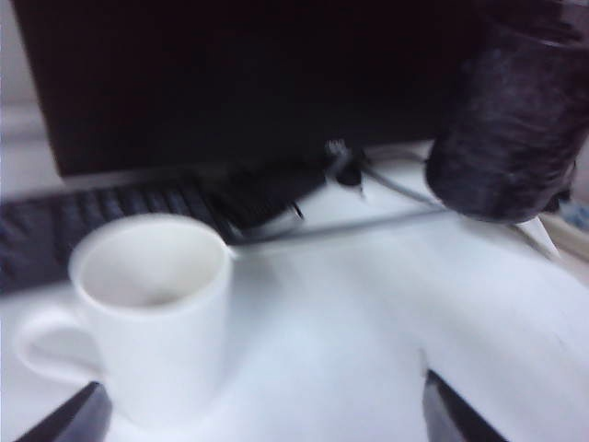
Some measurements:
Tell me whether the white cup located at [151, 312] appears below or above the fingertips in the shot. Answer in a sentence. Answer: In the shot, the white cup located at [151, 312] is above the fingertips.
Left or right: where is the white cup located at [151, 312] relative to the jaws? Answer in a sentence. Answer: For the white cup located at [151, 312], it's left.
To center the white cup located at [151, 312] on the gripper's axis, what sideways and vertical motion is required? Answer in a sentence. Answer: To center the white cup located at [151, 312] on the tool axis, the gripper moves 6.9 cm left and 6.5 cm down.
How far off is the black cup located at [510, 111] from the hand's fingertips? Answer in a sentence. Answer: The fingertips are 16.7 cm from the black cup located at [510, 111].
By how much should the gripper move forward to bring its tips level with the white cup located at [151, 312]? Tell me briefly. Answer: About 9.9 cm along the axis.
